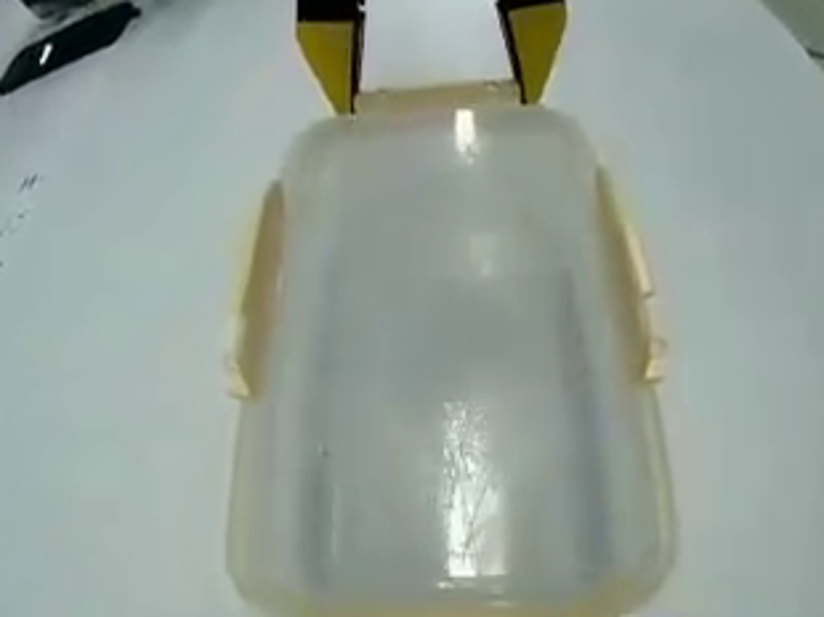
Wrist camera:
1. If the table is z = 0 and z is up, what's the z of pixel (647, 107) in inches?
About 0.0 inches.
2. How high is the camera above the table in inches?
About 7.8 inches.
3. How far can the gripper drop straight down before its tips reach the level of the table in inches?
About 2.6 inches.
